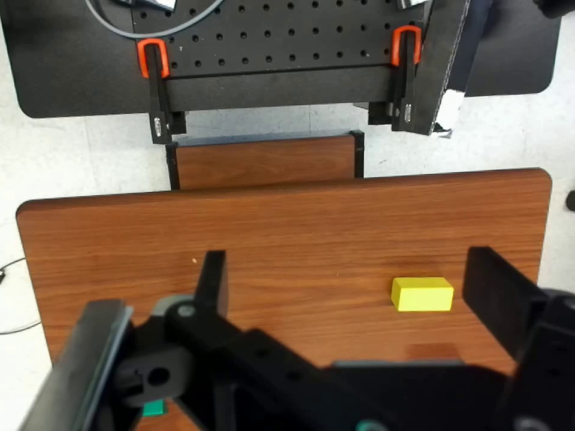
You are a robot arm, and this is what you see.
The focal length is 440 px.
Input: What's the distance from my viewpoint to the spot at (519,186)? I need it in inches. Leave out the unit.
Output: 19.6
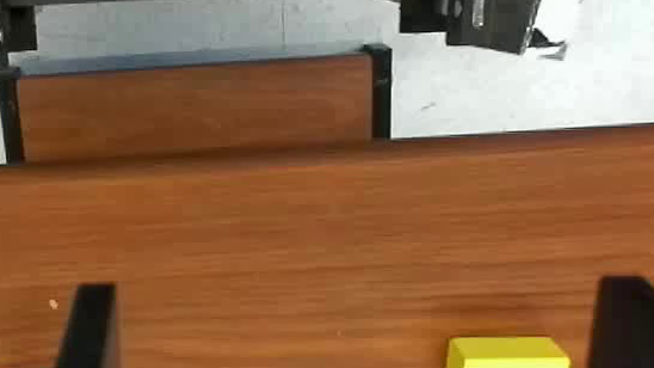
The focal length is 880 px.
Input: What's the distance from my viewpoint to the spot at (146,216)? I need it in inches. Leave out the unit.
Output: 19.0
